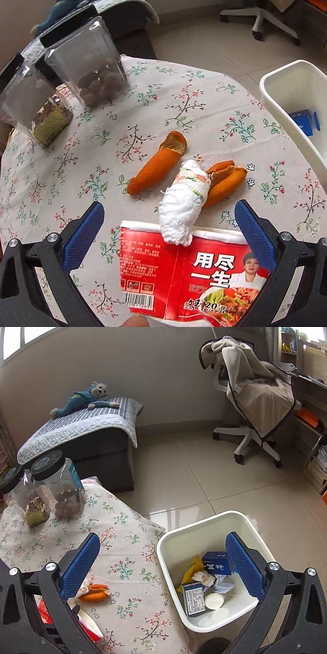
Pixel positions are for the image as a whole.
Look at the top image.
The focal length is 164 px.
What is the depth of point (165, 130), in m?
0.209
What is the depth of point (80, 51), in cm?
16.2
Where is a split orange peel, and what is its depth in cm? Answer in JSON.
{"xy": [225, 180], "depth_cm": 15.7}
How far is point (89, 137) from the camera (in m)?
0.228
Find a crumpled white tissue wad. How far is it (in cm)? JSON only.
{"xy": [184, 206], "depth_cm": 12.3}
